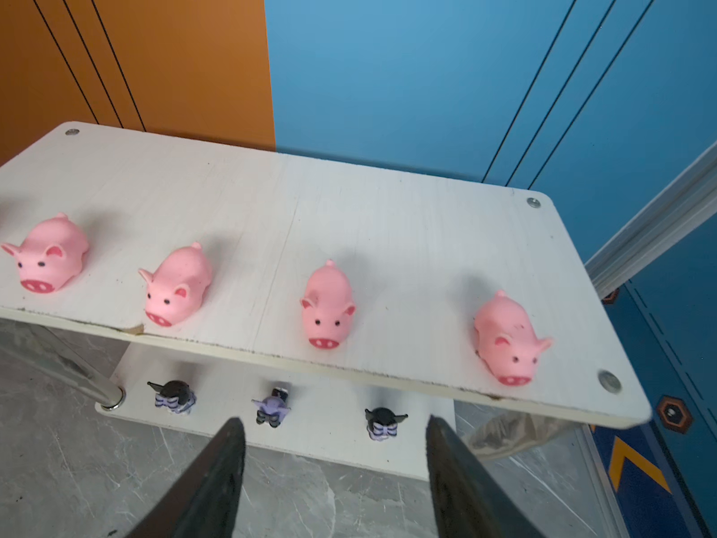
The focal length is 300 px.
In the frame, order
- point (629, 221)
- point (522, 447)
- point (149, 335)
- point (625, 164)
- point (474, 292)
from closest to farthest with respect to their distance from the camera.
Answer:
point (149, 335) < point (474, 292) < point (522, 447) < point (625, 164) < point (629, 221)

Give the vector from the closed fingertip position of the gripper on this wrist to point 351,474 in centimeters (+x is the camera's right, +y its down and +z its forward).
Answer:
(-0.4, 23.2, 35.4)

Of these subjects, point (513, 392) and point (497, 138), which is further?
point (497, 138)

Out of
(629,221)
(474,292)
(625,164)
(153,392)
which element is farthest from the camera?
(629,221)

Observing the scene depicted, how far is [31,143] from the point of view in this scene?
0.45 m

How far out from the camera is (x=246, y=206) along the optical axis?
0.812 ft

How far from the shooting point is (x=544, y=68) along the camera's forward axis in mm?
363

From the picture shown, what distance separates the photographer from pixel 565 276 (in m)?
0.25

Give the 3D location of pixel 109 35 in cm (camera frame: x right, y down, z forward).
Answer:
(-30.8, -27.0, 33.9)

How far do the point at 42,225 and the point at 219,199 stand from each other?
115 millimetres

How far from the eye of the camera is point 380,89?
1.251 ft

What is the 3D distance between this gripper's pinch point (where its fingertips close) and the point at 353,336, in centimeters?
9.6

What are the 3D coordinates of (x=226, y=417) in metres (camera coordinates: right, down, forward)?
(-0.184, 0.191, 0.406)

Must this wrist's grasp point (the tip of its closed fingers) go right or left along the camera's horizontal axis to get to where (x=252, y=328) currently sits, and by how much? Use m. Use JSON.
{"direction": "left", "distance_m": 0.058}

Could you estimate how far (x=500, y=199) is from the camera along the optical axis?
0.974ft

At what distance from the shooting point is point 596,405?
18.8 cm

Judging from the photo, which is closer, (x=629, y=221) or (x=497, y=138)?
(x=497, y=138)

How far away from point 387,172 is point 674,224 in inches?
18.20

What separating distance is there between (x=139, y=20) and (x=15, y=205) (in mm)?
256

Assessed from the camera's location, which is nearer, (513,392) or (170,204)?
(513,392)

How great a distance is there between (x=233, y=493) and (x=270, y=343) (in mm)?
101

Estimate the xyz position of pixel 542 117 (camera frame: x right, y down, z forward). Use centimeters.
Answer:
(23.3, -18.3, 40.4)

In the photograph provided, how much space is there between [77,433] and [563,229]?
0.67 m

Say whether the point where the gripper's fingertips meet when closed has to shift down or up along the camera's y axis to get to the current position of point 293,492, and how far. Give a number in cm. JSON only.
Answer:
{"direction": "down", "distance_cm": 24.5}

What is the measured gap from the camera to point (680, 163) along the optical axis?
0.45 m

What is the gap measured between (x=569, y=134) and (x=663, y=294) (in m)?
0.28

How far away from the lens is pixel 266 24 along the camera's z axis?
33.2 cm
